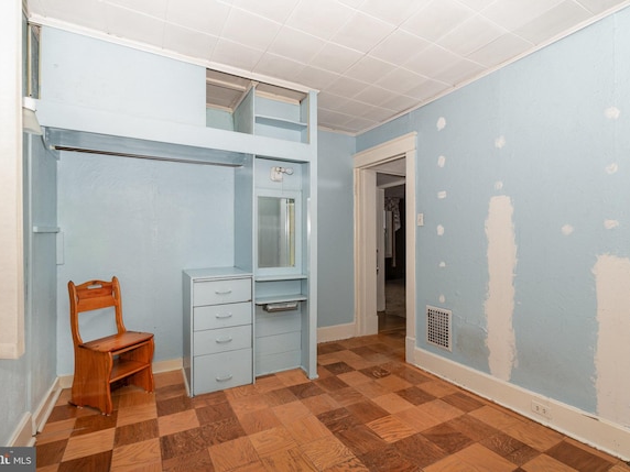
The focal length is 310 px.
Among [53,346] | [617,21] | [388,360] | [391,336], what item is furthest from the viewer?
[391,336]

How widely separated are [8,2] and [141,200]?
5.69ft

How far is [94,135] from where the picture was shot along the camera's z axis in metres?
2.21

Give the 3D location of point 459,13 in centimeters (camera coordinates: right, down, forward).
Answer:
(89, -137, 193)

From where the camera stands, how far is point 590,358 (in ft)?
6.44

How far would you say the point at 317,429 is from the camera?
207cm

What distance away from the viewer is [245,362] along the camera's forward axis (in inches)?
105

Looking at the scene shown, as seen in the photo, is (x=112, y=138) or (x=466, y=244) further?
(x=466, y=244)

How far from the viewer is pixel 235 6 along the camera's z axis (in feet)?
6.10

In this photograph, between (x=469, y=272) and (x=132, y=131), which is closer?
(x=132, y=131)

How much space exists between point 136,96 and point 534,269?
10.3ft

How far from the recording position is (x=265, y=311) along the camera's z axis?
9.45 feet

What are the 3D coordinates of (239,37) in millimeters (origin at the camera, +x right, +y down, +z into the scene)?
(-527, -1383, 2159)

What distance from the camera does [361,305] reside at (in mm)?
4030

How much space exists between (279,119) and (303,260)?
1333mm

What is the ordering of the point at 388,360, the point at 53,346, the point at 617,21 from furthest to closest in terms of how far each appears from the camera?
the point at 388,360
the point at 53,346
the point at 617,21

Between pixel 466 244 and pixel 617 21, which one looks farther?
pixel 466 244

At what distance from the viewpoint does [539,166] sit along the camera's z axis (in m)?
2.22

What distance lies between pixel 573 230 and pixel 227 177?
114 inches

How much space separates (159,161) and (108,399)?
198 centimetres

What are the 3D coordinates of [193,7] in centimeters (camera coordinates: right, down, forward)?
(-73, -138, 186)

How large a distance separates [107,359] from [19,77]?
5.87 feet

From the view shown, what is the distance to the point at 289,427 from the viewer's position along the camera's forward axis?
2.09m
